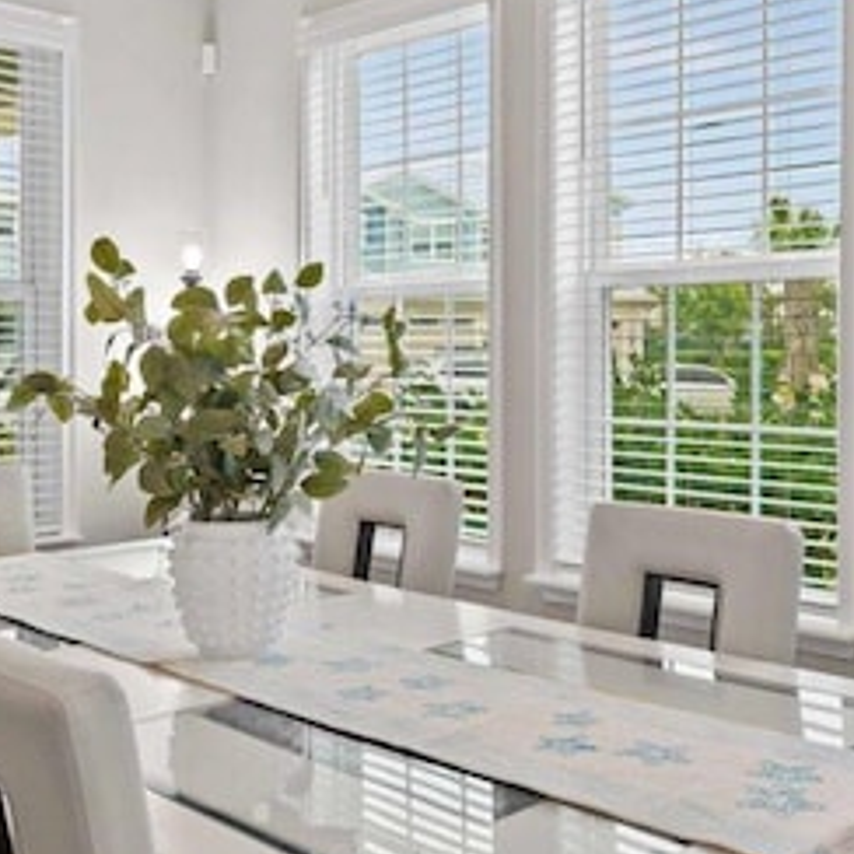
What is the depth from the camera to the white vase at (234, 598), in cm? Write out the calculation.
Edges: (234, 521), (234, 660)
Physical size across the line of sight ~ 21.5 cm
Size in the image = 660 - 521 = 139 px
Focal length ~ 1250 px
Distance = focal length * physical size / size in the image = 1250 * 21.5 / 139 = 193.3 cm
